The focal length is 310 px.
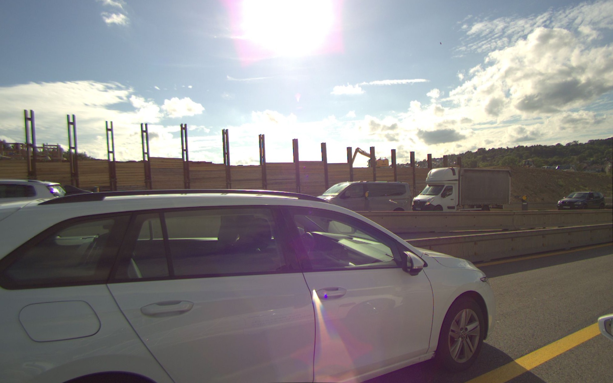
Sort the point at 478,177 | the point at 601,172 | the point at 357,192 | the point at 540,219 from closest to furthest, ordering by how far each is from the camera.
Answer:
the point at 357,192 → the point at 540,219 → the point at 478,177 → the point at 601,172

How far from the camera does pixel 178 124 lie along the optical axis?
22.5m

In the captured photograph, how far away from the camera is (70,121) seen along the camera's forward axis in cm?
1902

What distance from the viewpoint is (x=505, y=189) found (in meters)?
23.1

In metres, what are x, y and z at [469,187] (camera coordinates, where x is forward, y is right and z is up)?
(21.78, 11.16, 0.43)

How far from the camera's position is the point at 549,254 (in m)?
7.97

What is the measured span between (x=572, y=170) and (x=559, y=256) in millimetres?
65608

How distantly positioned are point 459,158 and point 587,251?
3534cm

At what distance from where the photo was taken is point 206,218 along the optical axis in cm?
194

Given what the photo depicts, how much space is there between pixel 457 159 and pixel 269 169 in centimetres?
2716

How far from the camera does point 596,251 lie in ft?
27.9

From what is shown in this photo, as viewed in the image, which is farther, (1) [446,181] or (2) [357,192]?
(1) [446,181]

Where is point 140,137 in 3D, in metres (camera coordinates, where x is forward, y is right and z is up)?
(21.13, -11.33, 3.62)

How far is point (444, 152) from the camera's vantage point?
129ft

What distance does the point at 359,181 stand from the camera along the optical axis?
31.6 metres

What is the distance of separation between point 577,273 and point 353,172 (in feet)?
83.1

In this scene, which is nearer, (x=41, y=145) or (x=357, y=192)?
(x=357, y=192)

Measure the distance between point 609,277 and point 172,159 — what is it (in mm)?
22557

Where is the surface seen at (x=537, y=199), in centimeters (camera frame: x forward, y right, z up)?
(3682, 2683, -60)

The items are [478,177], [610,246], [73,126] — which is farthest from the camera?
[478,177]

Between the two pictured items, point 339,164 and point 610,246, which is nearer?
point 610,246

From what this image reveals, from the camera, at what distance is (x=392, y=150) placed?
112 feet

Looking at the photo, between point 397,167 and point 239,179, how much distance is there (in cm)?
1823
